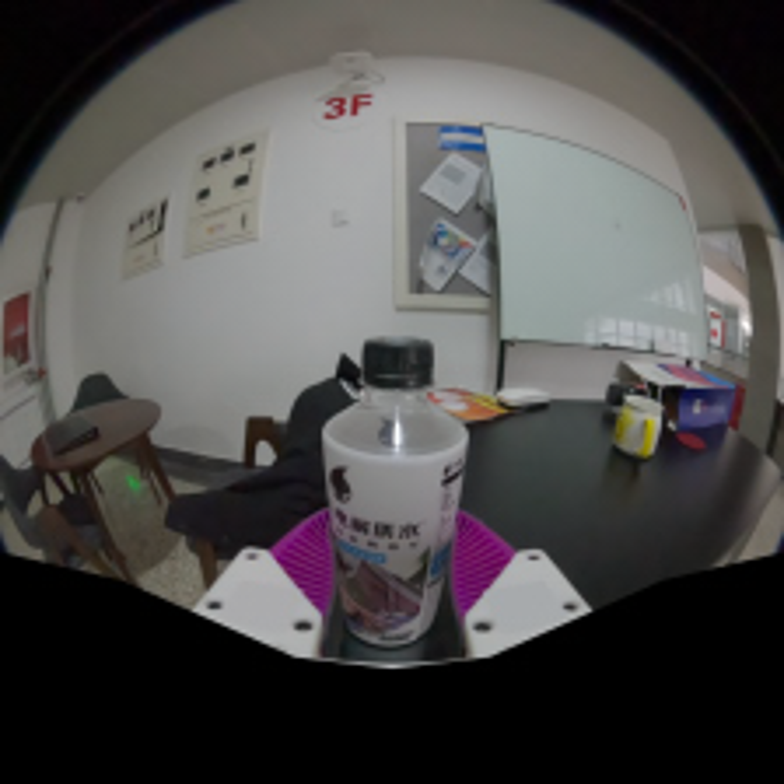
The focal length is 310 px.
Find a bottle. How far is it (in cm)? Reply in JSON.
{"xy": [393, 460], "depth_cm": 9.6}
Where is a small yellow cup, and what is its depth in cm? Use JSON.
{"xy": [638, 428], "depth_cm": 35.3}
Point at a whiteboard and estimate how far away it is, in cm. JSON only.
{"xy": [596, 250], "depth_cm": 84.4}
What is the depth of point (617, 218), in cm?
80.3
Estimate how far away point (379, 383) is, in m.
0.108
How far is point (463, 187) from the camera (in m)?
1.168
